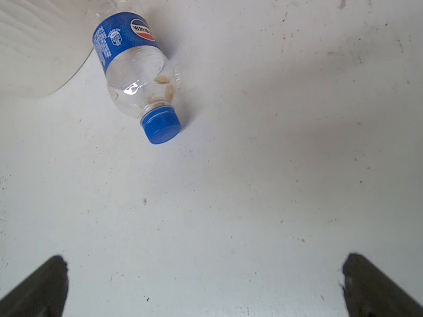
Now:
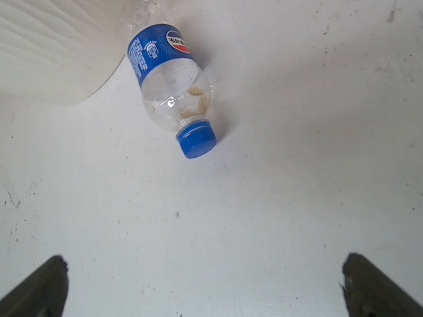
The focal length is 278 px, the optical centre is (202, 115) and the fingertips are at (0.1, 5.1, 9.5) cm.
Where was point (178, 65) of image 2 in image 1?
[141, 52]
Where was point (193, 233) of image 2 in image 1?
[160, 217]
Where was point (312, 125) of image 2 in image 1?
[271, 107]
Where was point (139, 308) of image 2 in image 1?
[108, 294]
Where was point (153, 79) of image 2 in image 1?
[117, 66]
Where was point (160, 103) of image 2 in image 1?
[124, 89]
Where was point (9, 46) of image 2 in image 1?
out of view
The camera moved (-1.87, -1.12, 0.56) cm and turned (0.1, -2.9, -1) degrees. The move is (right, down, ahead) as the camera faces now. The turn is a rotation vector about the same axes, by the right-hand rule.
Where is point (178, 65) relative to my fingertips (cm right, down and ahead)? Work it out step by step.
In image 1: (141, 52)
Lens distortion: small
Corrected for the turn = (141, 52) rotated by (-0.1, 2.9, 1) degrees = (157, 52)
Shift in x = 157 − 178 = -21 px
Pixels from centre = 157 − 202 = -45 px
Depth = (focal length × move right − pixels from centre × move ahead) / shift = (278 × (-1.87) − (-45) × 0.56) / (-21) = (-519.86 − (-25.2)) / (-21) = -494.66 / (-21) = 23.6 cm
Right of the camera ≈ -2.1 cm
Down from the camera ≈ -3.9 cm
From the fingertips = (right, down, depth) − fingertips = (-2.1, -3.9, 23.6) − (0.1, 5.1, 9.5) = (-2.2, -9.0, 14.1) cm
Between the fingers? no
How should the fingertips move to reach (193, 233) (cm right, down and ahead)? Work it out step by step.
In image 1: (160, 217)
Lens distortion: small
Corrected for the turn = (160, 217) rotated by (-0.1, 2.9, 1) degrees = (173, 216)
Shift in x = 173 − 193 = -20 px
Pixels from centre = 173 − 202 = -29 px
Depth = (focal length × move right − pixels from centre × move ahead) / shift = (278 × (-1.87) − (-29) × 0.56) / (-20) = (-519.86 − (-16.24)) / (-20) = -503.62 / (-20) = 25.2 cm
Right of the camera ≈ -0.9 cm
Down from the camera ≈ 10.0 cm
From the fingertips = (right, down, depth) − fingertips = (-0.9, 10.0, 25.2) − (0.1, 5.1, 9.5) = (-1.0, 4.9, 15.7) cm
Between the fingers? no
